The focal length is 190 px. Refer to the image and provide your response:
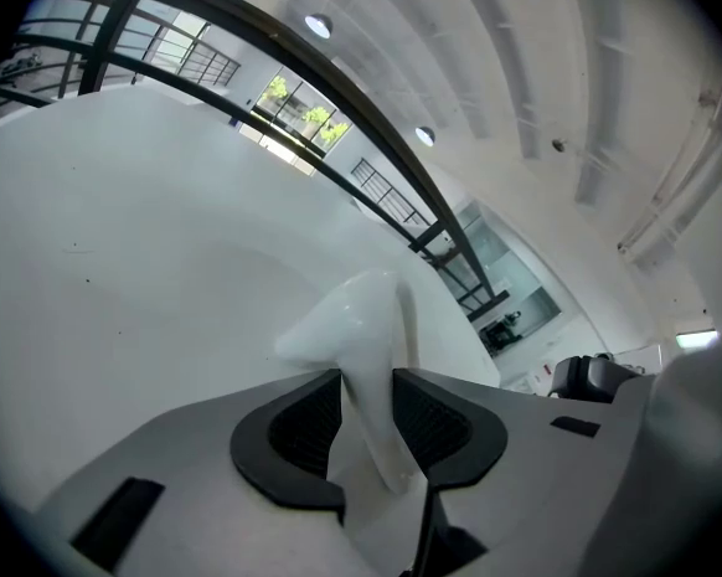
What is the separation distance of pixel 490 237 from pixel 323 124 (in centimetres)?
725.8

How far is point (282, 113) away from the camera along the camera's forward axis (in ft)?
16.355

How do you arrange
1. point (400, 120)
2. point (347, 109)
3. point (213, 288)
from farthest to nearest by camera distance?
point (400, 120)
point (347, 109)
point (213, 288)

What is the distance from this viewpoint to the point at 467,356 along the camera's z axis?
49.2 centimetres

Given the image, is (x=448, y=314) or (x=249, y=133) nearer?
(x=448, y=314)

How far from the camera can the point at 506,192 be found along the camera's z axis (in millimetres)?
3427

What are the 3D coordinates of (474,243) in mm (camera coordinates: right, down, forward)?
(3834, -1488, 5663)

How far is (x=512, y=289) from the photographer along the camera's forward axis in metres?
4.701

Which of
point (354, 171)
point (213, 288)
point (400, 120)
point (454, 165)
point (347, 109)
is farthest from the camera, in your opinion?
point (354, 171)

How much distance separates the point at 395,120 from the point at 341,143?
2.226 metres

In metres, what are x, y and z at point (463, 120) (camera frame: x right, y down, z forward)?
(2.724, -4.443, 3.549)

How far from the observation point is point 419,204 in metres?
5.125

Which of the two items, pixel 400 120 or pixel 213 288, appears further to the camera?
pixel 400 120

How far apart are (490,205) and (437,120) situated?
332.4cm

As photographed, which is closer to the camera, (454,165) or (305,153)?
(305,153)

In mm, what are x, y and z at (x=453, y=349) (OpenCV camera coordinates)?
(235, 158, 443)

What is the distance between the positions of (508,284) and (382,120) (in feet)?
20.359

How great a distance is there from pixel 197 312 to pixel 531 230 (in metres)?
4.872

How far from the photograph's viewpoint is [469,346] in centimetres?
57.3

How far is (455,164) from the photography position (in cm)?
435.9

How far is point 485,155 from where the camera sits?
12.295ft

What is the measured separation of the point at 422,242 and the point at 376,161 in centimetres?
720.2

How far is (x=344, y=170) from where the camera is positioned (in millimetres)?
6972
